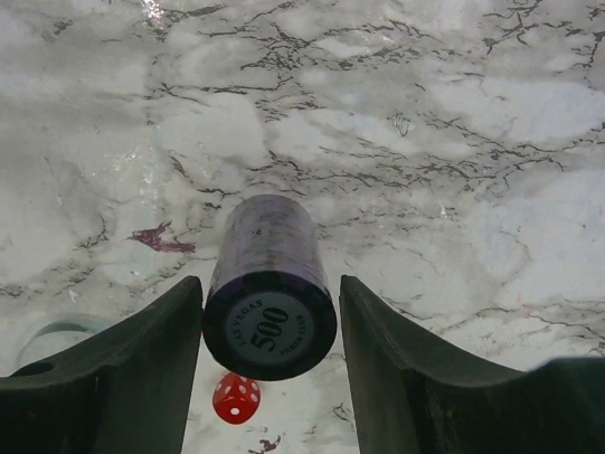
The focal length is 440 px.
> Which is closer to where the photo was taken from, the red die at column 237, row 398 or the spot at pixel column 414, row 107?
the spot at pixel column 414, row 107
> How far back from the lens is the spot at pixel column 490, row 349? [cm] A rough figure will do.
22 cm
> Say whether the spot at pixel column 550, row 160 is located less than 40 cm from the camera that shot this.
yep
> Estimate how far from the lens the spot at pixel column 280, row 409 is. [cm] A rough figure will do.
23 cm
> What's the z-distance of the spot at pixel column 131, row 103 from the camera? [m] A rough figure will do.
0.17 m
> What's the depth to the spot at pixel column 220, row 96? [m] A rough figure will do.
0.17 m
